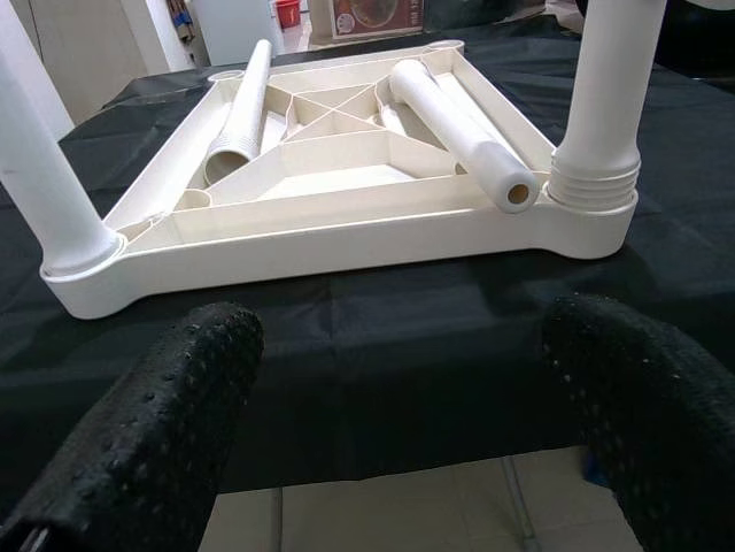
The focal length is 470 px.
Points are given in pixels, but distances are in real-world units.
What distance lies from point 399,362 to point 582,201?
142 mm

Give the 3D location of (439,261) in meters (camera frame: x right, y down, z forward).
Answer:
(0.048, -0.010, 0.314)

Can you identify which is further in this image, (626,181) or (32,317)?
(32,317)

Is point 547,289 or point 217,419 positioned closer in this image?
point 217,419

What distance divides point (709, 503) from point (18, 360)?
35.8cm

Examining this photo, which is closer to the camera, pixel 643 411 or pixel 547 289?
pixel 643 411

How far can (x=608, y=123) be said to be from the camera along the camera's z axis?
0.25 metres

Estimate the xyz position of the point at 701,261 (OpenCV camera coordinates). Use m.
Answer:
(0.202, -0.009, 0.281)

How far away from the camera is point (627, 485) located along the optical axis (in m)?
0.07

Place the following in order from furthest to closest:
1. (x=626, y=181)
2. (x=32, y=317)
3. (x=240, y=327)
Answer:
1. (x=32, y=317)
2. (x=626, y=181)
3. (x=240, y=327)

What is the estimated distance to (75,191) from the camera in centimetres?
28.8

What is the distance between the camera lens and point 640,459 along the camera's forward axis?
6.8 cm

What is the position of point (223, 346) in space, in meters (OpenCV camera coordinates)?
(-0.025, 0.012, 0.081)

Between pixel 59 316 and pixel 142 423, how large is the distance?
1.063 ft

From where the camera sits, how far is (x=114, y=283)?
1.011ft

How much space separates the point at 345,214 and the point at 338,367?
4.74 inches

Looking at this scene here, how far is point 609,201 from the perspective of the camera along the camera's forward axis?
26.7 centimetres

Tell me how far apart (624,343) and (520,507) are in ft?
2.98

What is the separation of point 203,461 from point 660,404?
6.7 cm

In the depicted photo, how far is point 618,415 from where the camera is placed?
0.07 m

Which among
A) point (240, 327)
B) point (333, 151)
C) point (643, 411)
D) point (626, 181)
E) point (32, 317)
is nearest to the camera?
point (643, 411)

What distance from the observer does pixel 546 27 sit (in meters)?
0.84

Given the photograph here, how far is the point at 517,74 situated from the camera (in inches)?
24.74
